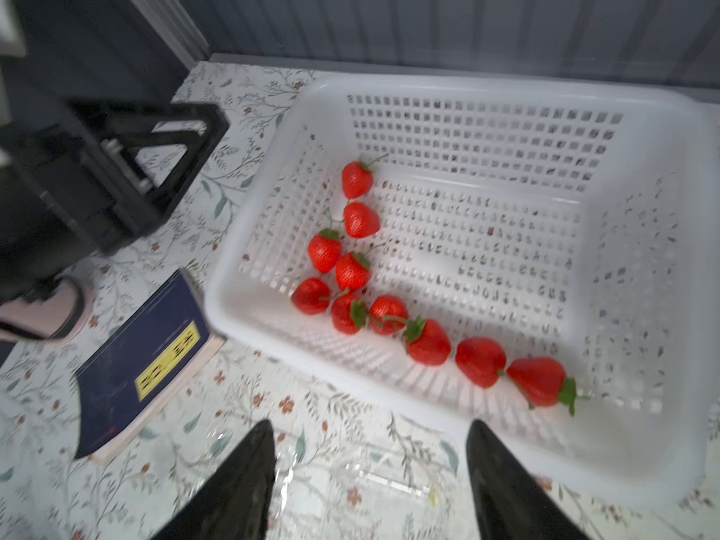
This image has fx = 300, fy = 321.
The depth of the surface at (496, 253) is 12.2 in.
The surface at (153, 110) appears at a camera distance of 6.3 in.
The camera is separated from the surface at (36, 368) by 17.7 in.
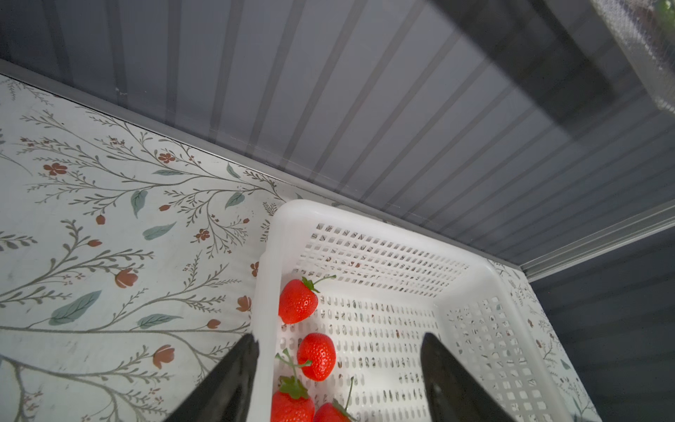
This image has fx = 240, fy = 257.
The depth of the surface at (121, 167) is 10.3 in.
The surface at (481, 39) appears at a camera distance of 10.9 in.
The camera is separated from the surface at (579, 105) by 13.4 in.
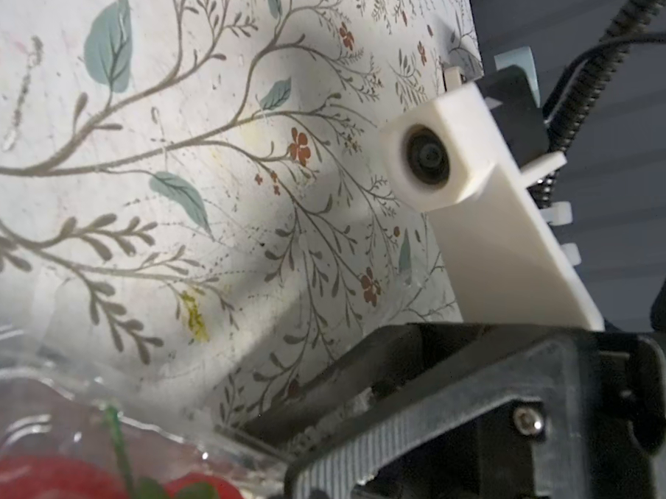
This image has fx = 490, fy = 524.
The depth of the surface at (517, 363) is 4.8 in.
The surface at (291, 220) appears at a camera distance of 7.6 in.
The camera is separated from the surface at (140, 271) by 5.1 in.
